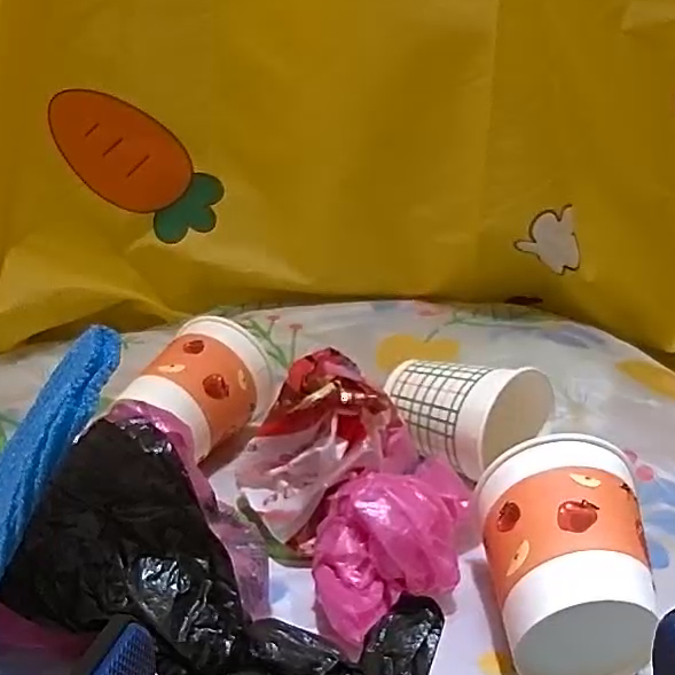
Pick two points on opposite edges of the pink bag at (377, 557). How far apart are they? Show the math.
Physical size: about 5.6 cm
Edge pixels: (312, 557), (458, 557)
Apparent size = 458 - 312 = 146 px
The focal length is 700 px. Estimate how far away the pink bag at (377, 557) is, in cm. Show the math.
Depth = focal length * physical size / apparent size = 700 * 5.6 / 146 = 26.8 cm
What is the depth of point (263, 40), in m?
0.459
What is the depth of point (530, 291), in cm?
58.0
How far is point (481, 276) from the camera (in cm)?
55.8
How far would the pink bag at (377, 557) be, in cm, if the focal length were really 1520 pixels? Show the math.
Depth = focal length * physical size / apparent size = 1520 * 5.6 / 146 = 58.3 cm
